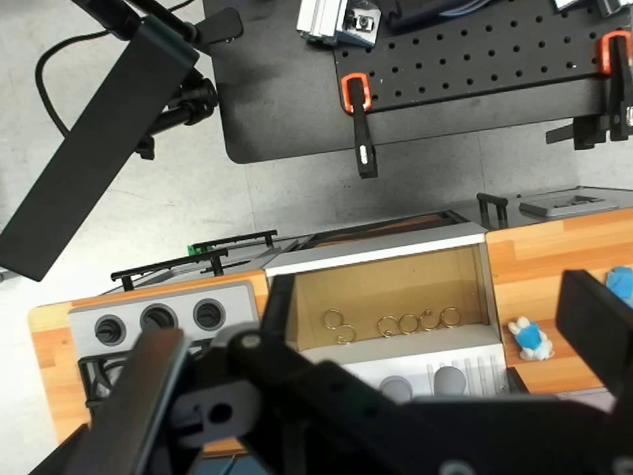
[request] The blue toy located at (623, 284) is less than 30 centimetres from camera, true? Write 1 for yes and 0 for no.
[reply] 0
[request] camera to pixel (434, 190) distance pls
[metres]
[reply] roughly 1.255 metres
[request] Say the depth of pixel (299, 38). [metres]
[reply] roughly 0.673 metres
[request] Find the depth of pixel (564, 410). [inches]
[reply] roughly 3.6 inches
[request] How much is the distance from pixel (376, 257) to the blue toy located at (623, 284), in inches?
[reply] roughly 14.1 inches
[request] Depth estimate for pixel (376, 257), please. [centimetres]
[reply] roughly 78.0 centimetres
